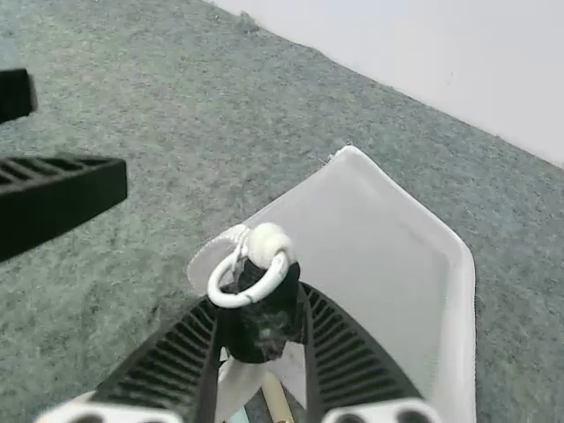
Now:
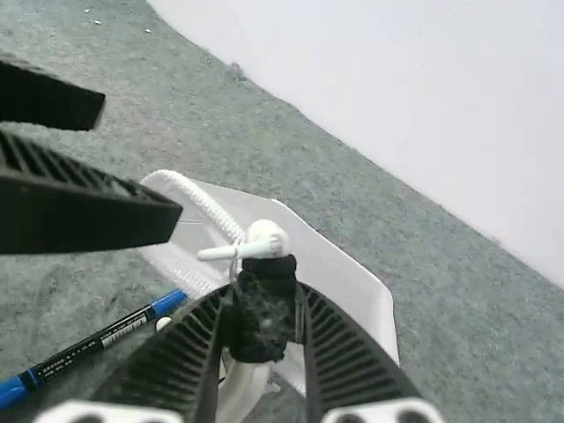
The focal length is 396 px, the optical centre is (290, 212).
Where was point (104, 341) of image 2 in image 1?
hidden
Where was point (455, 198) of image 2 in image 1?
[515, 126]
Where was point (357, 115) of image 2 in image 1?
[388, 46]
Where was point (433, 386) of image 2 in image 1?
[505, 354]
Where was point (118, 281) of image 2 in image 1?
[156, 289]
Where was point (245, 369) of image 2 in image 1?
moved
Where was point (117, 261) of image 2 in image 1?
[152, 267]
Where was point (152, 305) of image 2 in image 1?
hidden
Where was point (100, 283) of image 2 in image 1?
[138, 294]
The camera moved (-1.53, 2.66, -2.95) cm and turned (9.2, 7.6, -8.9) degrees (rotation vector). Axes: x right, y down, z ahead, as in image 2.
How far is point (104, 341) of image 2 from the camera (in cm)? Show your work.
Same point in image 1: hidden, so can't triangulate
Estimated depth ≈ 23.2 cm
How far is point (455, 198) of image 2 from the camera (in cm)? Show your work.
Same point in image 1: (515, 126)
Lens distortion: small
Corrected for the turn = (515, 126) rotated by (-9.2, -7.6, 8.9) degrees = (452, 223)
Parallax in y = 223 - 198 = 25 px
Pixels from centre = 223 - 212 = 11 px
Depth = (focal length · move down - pixels from centre · move ahead) / parallax = (396 · 2.66 - 11 · (-2.95)) / 25 = (1053.36 - (-32.45)) / 25 = 1085.81 / 25 = 43.4 cm
